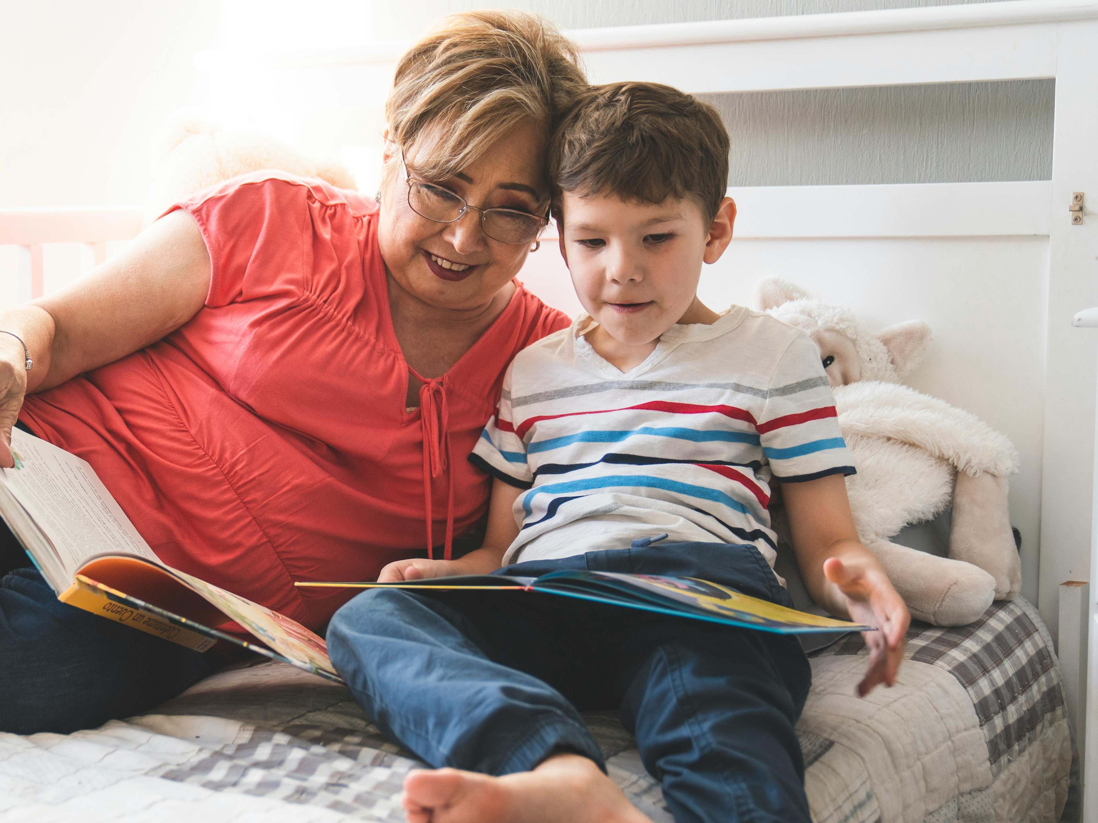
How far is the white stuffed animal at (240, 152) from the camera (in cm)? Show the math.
Edge pixels: (143, 217), (355, 180)
Physical span ≈ 34.6 cm
Span in pixels = √((355 − 143)² + (217 − 180)²) = 215 px
Focal length ≈ 930 px
Distance from the camera = focal length × physical span ÷ span in pixels = 930 × 34.6 ÷ 215 = 149.7 cm
